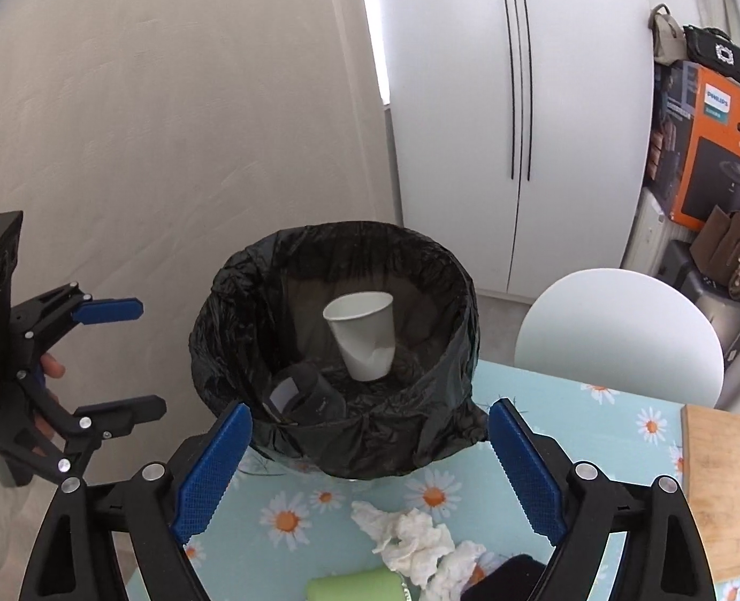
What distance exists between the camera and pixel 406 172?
51.09 inches

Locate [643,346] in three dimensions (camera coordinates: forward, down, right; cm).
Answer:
(37.0, 6.4, 41.8)

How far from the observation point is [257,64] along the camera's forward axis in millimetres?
522

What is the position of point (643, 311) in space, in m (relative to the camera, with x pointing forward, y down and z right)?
(0.374, 0.012, 0.419)

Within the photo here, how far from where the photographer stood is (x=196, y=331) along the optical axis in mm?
259

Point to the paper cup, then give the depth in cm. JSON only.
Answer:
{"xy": [364, 337], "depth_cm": 36.3}

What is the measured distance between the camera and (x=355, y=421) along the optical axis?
0.181 m

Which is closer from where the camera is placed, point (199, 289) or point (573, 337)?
point (573, 337)

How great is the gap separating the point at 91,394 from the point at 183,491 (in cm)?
48.6

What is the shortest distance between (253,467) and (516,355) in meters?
0.423

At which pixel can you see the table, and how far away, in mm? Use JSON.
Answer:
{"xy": [608, 425], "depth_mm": 306}

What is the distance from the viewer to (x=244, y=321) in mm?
323

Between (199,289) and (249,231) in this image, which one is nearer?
(199,289)

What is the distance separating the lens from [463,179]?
1.211 m

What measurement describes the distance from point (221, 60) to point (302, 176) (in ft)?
1.186

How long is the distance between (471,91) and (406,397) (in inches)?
46.07

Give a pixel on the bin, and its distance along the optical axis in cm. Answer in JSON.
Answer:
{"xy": [313, 436], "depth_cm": 18.8}

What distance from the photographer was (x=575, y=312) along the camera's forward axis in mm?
431

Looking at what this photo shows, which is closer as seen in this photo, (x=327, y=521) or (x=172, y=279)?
(x=327, y=521)

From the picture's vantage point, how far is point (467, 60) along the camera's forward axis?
0.884m
